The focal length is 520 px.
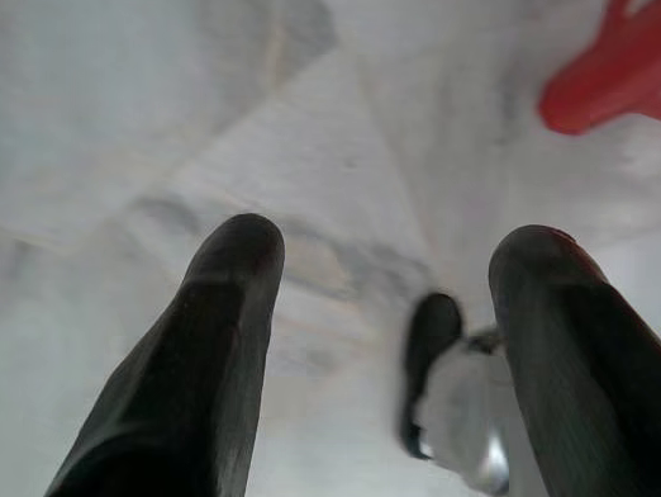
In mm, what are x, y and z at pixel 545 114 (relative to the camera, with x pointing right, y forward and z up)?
(277, 646, 172)

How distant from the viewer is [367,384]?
0.650m

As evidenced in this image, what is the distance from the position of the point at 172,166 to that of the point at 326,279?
0.244m

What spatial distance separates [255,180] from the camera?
659 millimetres

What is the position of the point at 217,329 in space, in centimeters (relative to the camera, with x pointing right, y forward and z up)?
(-1.4, 6.7, -1.0)

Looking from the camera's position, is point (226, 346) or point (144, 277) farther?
point (144, 277)

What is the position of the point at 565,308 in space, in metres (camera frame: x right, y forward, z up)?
(0.034, 0.073, -0.009)

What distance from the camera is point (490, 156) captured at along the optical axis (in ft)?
2.143

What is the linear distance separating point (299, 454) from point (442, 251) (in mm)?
311

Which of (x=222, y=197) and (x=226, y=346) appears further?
(x=222, y=197)

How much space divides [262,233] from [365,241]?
55.8cm

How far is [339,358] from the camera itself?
65.1cm

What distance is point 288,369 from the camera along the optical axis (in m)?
0.652

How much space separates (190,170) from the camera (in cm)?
66.3

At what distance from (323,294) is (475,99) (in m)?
0.321

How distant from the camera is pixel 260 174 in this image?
65.9 centimetres

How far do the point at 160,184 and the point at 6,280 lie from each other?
230 mm

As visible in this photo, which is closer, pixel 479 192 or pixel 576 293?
pixel 576 293

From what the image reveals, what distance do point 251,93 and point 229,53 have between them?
6.0 centimetres

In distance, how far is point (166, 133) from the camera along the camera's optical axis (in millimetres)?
669

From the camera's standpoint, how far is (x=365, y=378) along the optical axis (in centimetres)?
65.0
